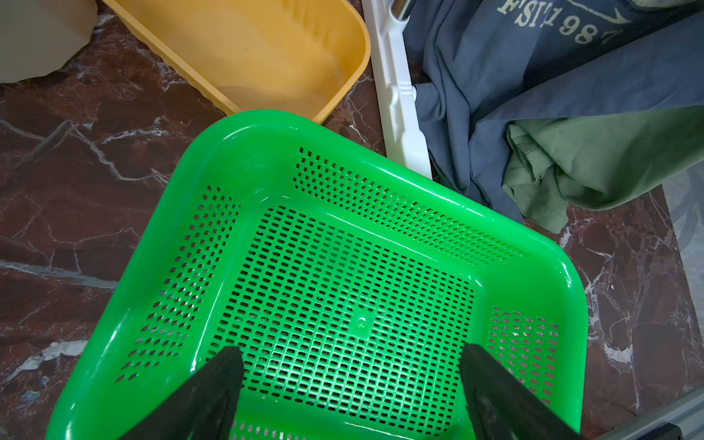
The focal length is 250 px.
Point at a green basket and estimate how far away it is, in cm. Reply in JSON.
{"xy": [309, 255], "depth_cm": 26.4}
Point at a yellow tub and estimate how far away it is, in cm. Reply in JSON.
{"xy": [262, 54], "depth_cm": 28.5}
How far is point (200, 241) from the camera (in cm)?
18.9
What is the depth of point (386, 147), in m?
0.308
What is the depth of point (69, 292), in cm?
21.3
